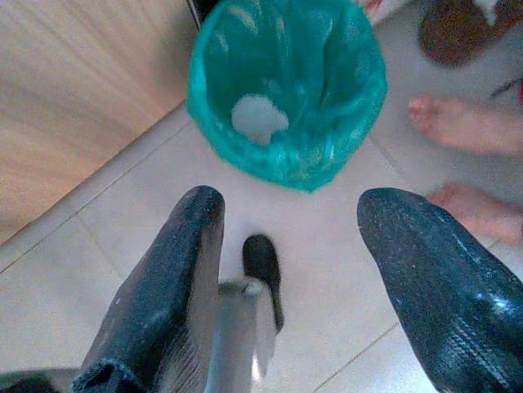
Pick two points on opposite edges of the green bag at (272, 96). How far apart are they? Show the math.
Real size: about 28.3 cm
Edges: (187, 96), (386, 96)
Apparent size = 386 - 187 = 199 px
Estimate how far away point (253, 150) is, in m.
0.475
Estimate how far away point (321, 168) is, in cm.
49.3
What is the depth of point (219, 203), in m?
0.095
